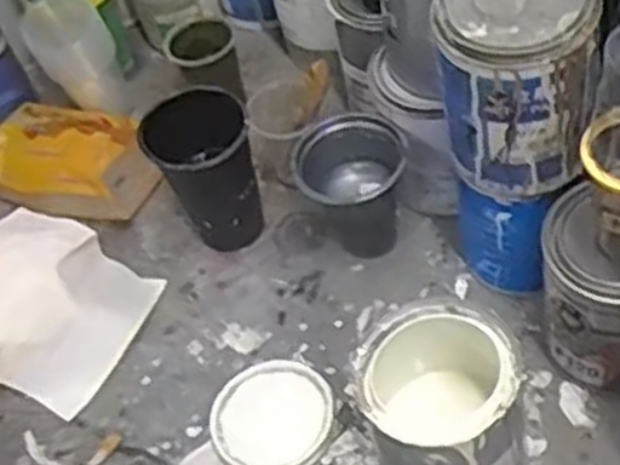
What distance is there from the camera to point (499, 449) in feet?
1.992

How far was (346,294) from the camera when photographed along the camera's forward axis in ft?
2.741

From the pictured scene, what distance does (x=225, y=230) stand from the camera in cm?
83.5

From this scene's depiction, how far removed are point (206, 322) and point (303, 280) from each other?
90 millimetres

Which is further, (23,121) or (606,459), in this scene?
(23,121)

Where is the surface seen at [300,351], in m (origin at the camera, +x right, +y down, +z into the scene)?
(-0.007, 0.098, 0.795)

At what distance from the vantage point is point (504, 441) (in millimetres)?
603

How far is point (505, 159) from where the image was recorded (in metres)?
0.651

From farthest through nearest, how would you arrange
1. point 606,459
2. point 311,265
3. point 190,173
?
point 311,265 > point 190,173 > point 606,459

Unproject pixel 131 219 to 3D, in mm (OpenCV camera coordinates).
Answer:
(-163, -11, 914)

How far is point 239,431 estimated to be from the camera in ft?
2.492

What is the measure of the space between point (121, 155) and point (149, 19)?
0.216 meters

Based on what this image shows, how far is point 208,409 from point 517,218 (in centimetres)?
28.8

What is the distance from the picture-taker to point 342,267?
33.26 inches

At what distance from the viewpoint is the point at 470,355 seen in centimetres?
70.5

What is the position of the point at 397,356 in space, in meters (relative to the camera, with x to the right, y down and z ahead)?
(0.065, 0.091, 0.703)

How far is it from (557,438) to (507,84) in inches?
11.03

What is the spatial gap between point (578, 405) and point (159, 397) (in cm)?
33.7

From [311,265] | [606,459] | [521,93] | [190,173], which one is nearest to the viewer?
[521,93]

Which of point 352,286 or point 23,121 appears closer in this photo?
point 352,286

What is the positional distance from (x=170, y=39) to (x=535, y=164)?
42.6 centimetres

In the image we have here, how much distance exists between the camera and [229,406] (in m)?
0.776

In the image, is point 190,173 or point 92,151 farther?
point 92,151
